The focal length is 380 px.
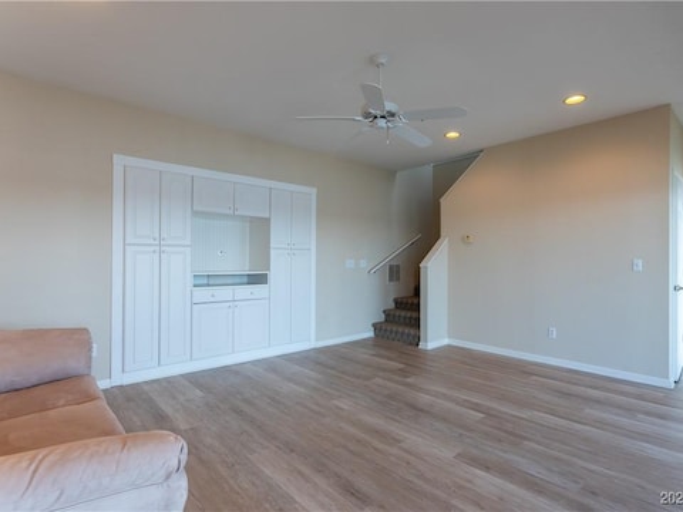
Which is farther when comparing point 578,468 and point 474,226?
point 474,226

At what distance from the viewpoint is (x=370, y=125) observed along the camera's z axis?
3023 mm

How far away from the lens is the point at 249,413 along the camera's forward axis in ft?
10.4

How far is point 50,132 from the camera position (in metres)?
3.58

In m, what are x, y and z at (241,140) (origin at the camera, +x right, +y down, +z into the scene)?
(-1.19, -1.41, 4.70)

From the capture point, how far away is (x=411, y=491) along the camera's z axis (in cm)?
206

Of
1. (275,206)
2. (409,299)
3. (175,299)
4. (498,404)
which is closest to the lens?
(498,404)

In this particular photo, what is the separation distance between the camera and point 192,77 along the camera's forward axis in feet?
10.8

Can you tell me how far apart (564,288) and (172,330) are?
4439 mm

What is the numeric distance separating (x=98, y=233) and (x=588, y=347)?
5222 mm

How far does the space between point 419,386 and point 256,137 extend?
351 centimetres

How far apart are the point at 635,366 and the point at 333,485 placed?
3432mm

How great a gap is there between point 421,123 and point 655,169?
2.43 meters

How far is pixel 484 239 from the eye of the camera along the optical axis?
16.5ft

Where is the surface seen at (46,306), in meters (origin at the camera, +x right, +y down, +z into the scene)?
(-2.56, 0.44, 3.55)

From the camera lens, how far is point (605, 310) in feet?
12.7

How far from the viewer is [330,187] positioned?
5.59 metres

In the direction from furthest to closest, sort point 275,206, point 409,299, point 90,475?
point 409,299 → point 275,206 → point 90,475

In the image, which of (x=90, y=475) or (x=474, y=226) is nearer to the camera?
(x=90, y=475)

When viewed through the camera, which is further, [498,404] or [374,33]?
[498,404]

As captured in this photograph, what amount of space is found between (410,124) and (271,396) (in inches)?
126

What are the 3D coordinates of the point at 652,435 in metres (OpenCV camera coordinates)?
(2.25, 1.30, 2.51)

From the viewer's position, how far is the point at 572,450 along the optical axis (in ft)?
7.82
